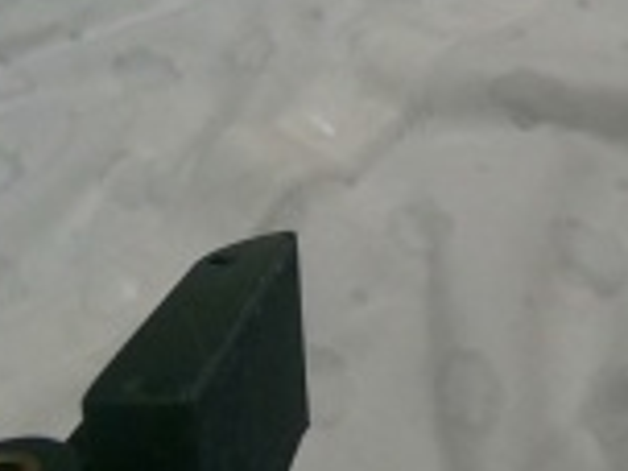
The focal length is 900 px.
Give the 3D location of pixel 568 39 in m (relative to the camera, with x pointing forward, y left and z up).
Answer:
(0.201, -0.059, 0.046)

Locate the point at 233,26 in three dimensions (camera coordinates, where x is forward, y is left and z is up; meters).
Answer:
(0.233, 0.019, 0.052)

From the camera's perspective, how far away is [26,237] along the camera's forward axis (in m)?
0.204

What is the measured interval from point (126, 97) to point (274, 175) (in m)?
0.056

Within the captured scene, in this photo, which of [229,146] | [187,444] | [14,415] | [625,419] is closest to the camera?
[187,444]

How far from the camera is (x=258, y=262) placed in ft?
0.315

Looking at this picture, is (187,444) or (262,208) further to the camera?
(262,208)

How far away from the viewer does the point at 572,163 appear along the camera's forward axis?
0.592 ft

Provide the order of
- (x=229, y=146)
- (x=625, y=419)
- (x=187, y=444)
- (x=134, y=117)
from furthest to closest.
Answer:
(x=134, y=117) > (x=229, y=146) > (x=625, y=419) > (x=187, y=444)

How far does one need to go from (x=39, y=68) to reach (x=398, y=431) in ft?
0.463

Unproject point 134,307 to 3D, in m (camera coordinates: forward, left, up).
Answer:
(0.184, 0.034, -0.014)

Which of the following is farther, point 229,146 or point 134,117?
point 134,117

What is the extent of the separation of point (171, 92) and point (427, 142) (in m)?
0.067

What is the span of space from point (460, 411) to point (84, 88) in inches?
5.15

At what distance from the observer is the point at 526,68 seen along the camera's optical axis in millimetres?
190

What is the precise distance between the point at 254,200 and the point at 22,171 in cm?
6.1

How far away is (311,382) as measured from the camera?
6.53 inches

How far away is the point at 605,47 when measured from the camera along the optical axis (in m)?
0.197

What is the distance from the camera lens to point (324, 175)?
0.192 metres

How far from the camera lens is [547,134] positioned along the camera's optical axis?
0.185 m

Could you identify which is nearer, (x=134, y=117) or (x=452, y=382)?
(x=452, y=382)

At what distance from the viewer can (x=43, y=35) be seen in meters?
0.250
